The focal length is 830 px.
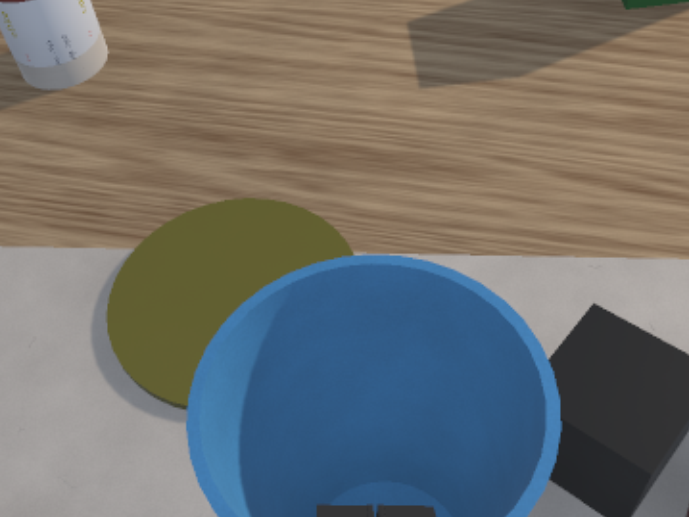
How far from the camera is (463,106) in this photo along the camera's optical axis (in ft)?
1.30

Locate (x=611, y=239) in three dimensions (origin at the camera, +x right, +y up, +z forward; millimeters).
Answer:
(107, 8, 341)

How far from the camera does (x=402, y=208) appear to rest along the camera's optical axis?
360 millimetres

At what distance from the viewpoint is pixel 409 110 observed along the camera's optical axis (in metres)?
0.40

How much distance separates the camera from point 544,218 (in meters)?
0.35

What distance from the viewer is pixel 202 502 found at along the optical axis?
0.28 meters

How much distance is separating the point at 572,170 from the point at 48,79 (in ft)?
0.87

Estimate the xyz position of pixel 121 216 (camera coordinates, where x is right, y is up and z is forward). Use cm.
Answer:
(-10.1, 1.9, 37.0)

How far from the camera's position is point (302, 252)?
1.126 ft

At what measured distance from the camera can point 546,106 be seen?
0.39 meters

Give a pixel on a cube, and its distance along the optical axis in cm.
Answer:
(620, 410), 24.8 cm

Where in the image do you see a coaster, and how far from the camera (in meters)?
(204,283), 0.337 meters

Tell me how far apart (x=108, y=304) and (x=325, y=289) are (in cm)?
15.5

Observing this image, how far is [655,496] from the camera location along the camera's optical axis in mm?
274

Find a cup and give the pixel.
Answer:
(373, 412)
